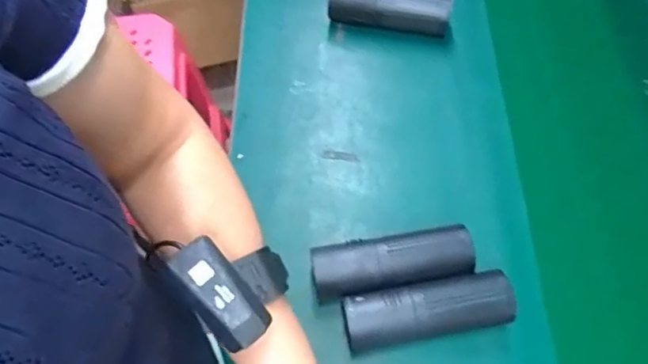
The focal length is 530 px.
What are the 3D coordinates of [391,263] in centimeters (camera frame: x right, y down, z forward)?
(6.8, 8.2, 52.7)

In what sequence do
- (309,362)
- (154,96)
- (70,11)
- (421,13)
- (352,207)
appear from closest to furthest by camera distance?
(70,11) → (154,96) → (309,362) → (352,207) → (421,13)

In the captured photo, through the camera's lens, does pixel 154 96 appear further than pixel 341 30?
No

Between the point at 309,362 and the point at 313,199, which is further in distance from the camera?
the point at 313,199

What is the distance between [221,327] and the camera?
12.18 inches

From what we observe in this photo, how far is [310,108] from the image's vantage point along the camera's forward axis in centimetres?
67.9

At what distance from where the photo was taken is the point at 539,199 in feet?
2.577

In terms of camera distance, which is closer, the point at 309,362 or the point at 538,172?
the point at 309,362

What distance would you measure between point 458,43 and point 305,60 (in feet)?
0.687

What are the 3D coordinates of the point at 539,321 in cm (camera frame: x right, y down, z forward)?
(21.7, 14.1, 53.1)

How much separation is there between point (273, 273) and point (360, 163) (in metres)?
0.294

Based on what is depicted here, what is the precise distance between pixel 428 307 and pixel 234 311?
25.1cm

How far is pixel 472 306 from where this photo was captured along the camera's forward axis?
50.6 cm

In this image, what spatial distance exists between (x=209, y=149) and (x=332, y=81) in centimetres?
36.5

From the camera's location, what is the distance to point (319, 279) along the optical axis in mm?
528

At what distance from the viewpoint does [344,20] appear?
0.737m

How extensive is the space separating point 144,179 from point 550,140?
0.619 meters

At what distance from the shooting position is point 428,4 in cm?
69.6

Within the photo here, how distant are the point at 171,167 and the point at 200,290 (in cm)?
8.5

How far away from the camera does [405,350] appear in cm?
53.6

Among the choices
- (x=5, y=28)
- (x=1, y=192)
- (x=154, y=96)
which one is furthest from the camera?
(x=154, y=96)

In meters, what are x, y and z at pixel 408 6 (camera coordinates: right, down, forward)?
(0.112, -0.232, 0.695)

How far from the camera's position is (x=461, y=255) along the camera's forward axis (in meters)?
0.528
